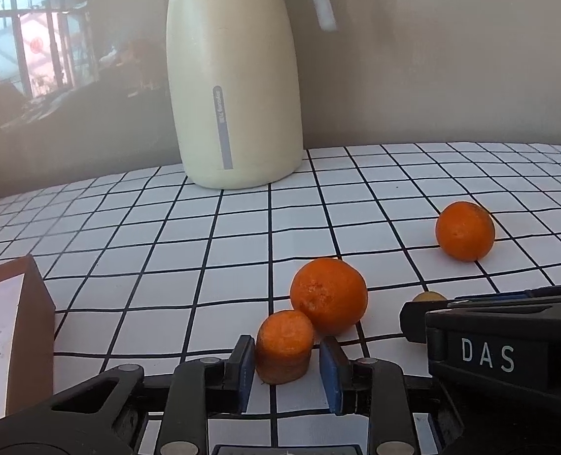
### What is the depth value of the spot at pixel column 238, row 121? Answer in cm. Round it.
32 cm from the camera.

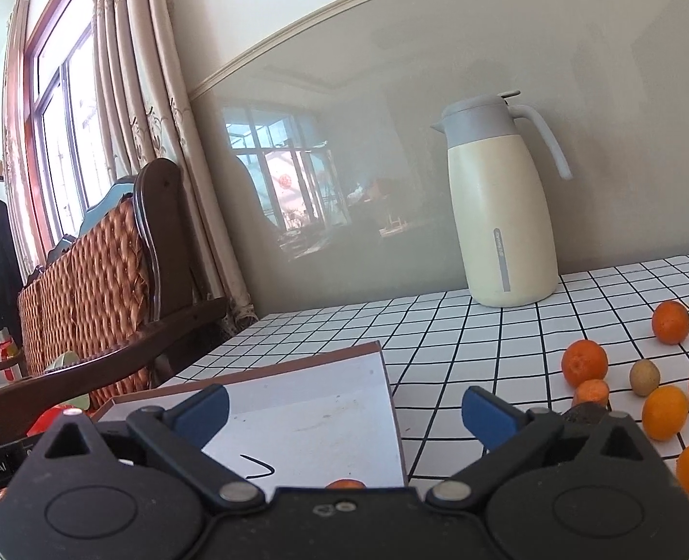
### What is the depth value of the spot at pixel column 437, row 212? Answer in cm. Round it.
58 cm from the camera.

